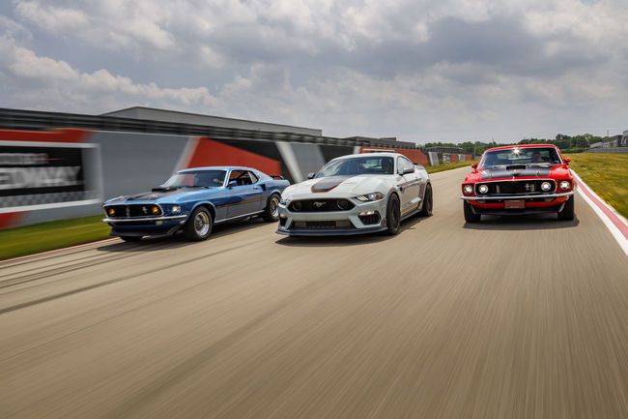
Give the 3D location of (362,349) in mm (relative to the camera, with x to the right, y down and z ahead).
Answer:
(314, 903, 2879)

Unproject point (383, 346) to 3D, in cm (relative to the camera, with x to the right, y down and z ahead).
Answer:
(45, 89, 291)

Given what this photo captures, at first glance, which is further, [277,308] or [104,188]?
[104,188]

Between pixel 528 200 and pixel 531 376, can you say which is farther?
pixel 528 200

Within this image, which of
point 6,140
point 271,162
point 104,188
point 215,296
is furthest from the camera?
point 271,162

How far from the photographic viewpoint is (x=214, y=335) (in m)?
3.29

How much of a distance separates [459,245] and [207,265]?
3.48 m

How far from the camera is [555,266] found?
4844mm

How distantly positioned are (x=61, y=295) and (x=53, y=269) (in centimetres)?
180

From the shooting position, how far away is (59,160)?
1134 centimetres

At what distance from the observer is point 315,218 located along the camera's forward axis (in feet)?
22.9

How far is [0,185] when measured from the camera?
33.1 feet

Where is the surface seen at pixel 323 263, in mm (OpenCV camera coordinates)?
(113, 667, 5512)

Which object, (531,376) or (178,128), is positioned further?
(178,128)

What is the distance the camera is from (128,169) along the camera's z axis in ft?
44.4

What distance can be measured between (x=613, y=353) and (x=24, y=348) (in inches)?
156

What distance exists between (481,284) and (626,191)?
11.8 m

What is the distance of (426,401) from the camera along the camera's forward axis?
7.29 feet

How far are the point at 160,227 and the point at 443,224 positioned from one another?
16.8ft

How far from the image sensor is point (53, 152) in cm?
1120

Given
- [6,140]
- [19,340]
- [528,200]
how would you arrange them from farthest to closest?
[6,140], [528,200], [19,340]

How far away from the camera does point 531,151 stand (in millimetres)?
9117

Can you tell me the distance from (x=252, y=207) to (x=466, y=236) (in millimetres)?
4780
